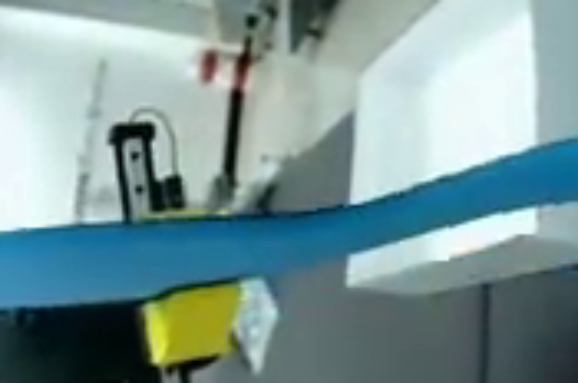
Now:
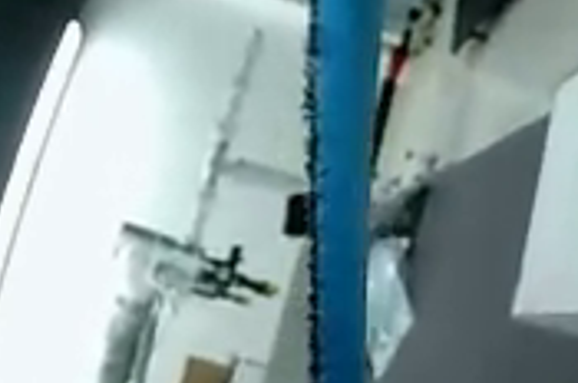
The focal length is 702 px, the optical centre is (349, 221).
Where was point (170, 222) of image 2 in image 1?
hidden
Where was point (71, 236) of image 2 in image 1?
out of view
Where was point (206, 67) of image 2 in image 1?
[57, 104]
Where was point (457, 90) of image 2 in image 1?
[301, 89]
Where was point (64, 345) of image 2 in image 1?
out of view
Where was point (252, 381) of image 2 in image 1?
out of view
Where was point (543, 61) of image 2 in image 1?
[378, 48]
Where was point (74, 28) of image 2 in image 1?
out of view
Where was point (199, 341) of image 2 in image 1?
hidden
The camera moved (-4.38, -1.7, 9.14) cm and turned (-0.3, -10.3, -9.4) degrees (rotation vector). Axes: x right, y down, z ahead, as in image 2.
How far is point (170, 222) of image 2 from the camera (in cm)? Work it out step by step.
Match in image 1: hidden, so can't triangulate
Depth by eye ≈ 482.9 cm
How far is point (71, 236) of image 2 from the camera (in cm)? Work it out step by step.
Match in image 1: out of view, so can't triangulate
Depth by eye ≈ 467.6 cm
